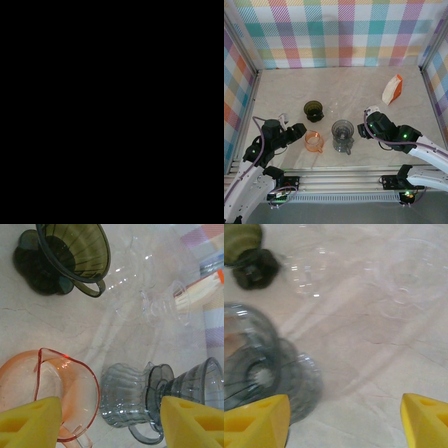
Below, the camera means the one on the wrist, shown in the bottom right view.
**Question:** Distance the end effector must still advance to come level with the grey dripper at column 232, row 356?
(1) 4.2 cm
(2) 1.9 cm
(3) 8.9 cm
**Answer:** 3

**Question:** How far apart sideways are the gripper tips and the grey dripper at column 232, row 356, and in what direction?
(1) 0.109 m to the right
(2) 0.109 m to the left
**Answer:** 2

